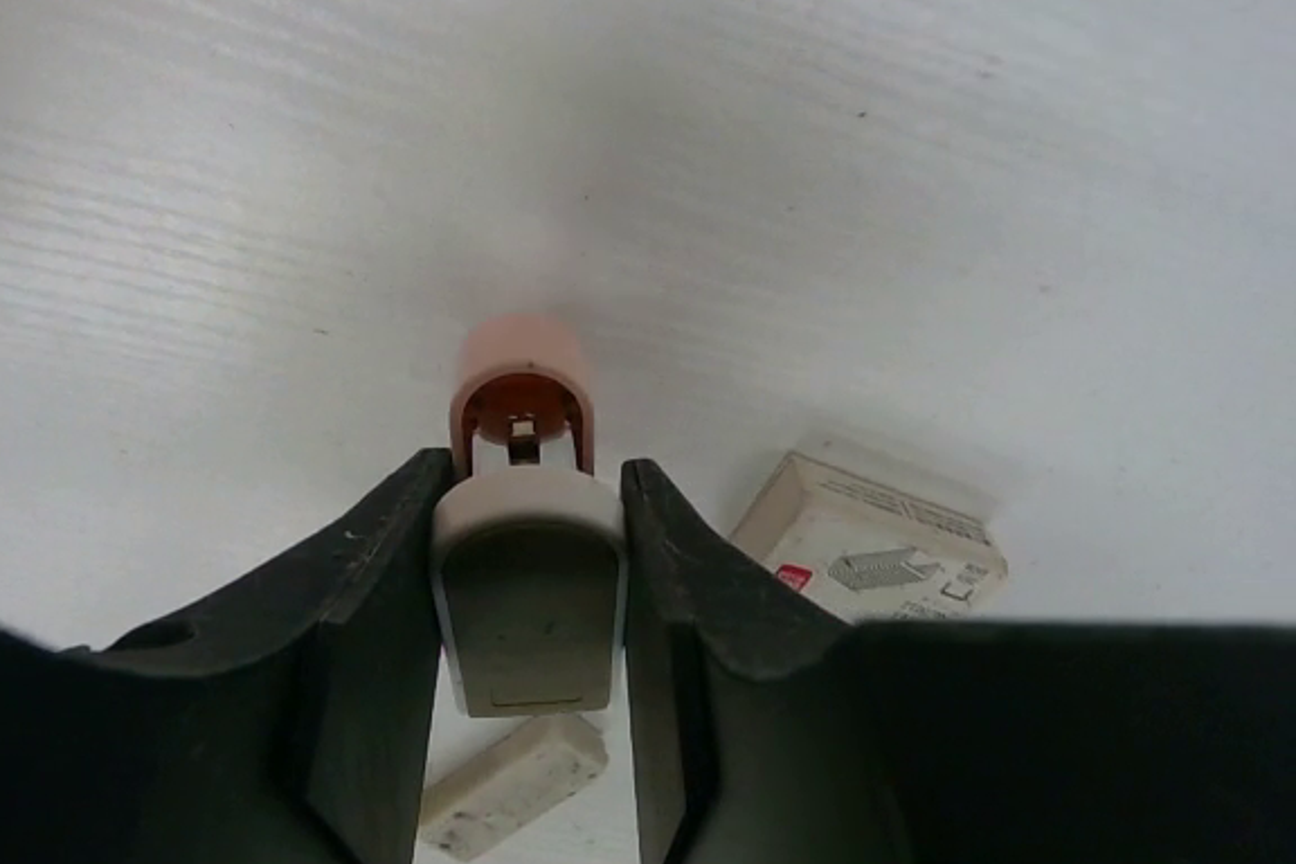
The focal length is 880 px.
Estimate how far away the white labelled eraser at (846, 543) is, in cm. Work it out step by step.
True span ≈ 5.7 cm
Edge pixels: (750, 508), (989, 596)
Span in the image = √((989 - 750)² + (596 - 508)²) = 255 px
Distance = focal length · true span / span in the image = 880 · 5.7 / 255 = 19.7 cm
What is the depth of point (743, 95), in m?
0.153
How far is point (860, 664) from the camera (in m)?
0.038
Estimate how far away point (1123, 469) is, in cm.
19.9
